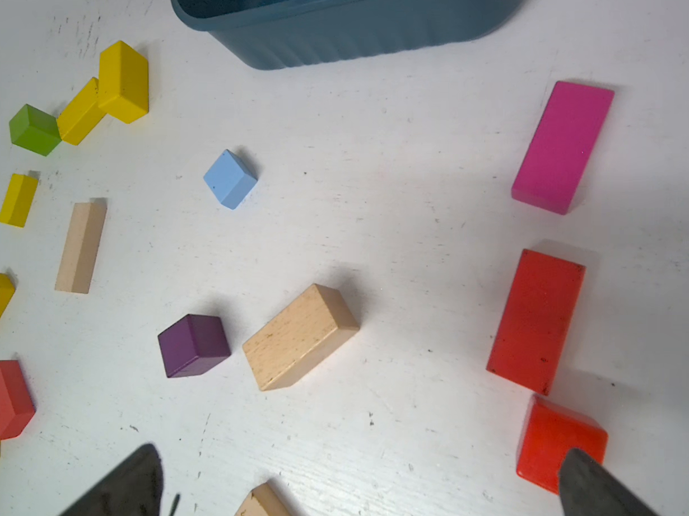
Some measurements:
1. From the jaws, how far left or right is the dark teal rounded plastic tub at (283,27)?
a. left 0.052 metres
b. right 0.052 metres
a. left 0.052 metres
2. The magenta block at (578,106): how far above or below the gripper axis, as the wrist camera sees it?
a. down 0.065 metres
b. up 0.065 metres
b. up 0.065 metres
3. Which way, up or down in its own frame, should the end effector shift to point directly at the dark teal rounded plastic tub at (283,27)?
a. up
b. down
a. up
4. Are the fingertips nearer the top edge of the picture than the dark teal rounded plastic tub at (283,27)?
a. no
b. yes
a. no
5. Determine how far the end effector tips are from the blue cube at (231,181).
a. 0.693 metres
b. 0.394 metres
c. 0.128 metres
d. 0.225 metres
d. 0.225 metres
